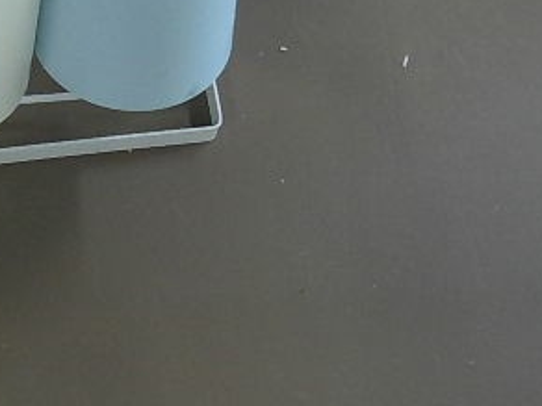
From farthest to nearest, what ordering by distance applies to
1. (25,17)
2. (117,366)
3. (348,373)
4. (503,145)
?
(503,145)
(348,373)
(117,366)
(25,17)

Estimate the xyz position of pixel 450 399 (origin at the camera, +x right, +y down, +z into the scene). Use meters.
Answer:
(0.079, 0.088, 0.393)

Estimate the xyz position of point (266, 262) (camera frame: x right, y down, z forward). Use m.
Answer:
(-0.002, 0.027, 0.393)

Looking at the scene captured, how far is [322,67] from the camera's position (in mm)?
433

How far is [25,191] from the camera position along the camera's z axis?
375 mm

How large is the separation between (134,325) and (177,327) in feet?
0.061

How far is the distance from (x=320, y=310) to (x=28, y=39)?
0.596 ft

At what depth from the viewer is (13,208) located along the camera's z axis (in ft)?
1.219

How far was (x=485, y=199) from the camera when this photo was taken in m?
0.431

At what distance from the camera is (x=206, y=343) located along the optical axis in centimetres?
37.3

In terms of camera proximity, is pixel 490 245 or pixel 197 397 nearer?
pixel 197 397

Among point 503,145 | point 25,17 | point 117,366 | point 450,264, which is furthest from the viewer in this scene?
point 503,145

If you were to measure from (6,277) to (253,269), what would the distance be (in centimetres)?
10.9

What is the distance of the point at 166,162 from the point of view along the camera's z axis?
39.7 cm

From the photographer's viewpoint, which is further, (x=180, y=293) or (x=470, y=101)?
(x=470, y=101)

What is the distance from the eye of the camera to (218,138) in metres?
0.407

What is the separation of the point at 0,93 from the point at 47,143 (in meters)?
0.099

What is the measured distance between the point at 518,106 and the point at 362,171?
0.093 metres

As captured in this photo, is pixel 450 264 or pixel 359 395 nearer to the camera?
pixel 359 395

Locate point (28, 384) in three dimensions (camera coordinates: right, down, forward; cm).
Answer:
(-10.0, 7.6, 34.9)

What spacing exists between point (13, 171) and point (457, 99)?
0.221 m

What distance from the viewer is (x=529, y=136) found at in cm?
44.9

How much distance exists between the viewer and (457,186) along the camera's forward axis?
1.409 ft
